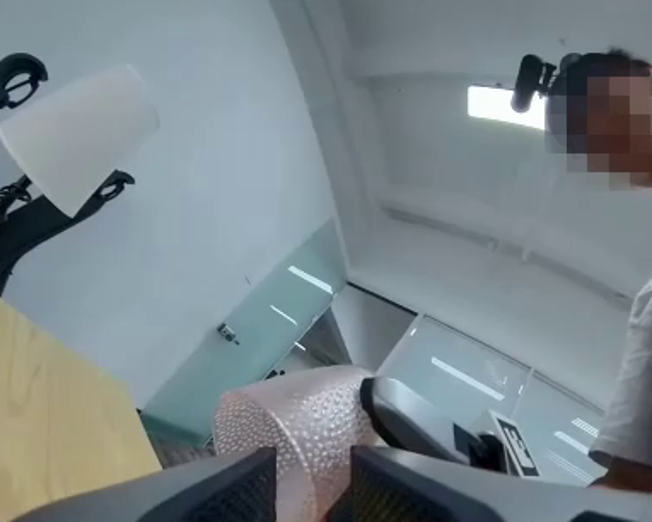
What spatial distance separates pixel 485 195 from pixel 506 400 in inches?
73.02

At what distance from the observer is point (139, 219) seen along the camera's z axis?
47.01 inches

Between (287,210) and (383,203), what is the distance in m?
1.54

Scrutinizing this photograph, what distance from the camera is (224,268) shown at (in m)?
1.69

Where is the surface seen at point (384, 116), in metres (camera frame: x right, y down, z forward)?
(0.589, -1.462, 2.531)

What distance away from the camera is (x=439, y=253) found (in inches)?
110.26

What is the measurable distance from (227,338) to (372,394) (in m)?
1.91

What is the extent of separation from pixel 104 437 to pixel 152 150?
1.37 metres

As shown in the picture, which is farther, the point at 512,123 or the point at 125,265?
the point at 512,123

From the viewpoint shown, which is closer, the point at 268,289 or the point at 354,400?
the point at 354,400

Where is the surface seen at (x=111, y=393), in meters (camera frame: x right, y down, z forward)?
(-0.424, 0.239, 0.362)

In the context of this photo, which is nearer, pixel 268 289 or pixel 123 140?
pixel 123 140

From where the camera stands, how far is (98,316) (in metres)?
1.08

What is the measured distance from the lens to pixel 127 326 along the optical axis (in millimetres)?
1224

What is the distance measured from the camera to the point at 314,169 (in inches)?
82.79

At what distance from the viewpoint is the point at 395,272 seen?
276.5 cm

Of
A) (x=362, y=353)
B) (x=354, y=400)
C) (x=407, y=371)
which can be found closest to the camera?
(x=354, y=400)

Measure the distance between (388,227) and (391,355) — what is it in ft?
5.66

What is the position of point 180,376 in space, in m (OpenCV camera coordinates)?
(-1.056, 0.791, 1.548)

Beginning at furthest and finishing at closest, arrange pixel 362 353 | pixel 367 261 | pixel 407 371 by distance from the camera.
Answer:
pixel 362 353
pixel 367 261
pixel 407 371

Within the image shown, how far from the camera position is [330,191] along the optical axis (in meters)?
2.31

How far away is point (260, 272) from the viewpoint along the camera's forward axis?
1937 millimetres

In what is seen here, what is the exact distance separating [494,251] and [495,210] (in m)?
0.45
